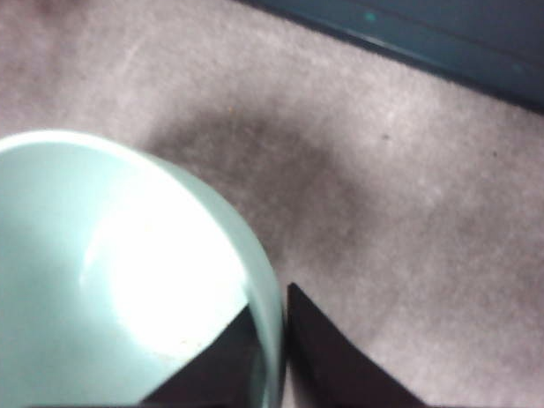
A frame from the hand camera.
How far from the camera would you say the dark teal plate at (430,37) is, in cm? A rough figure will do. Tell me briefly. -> The camera is 13cm from the dark teal plate at (430,37).
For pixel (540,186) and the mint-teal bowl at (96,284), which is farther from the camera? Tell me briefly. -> The mint-teal bowl at (96,284).
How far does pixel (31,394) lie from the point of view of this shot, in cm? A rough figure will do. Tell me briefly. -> Depth: 14cm.
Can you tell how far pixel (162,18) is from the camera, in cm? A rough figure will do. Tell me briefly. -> Estimated at 16cm.
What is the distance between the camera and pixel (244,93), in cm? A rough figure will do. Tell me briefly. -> Roughly 15cm from the viewpoint.
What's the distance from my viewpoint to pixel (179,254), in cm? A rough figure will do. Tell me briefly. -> Somewhere near 15cm.
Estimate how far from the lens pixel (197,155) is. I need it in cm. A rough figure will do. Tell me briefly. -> 16cm.
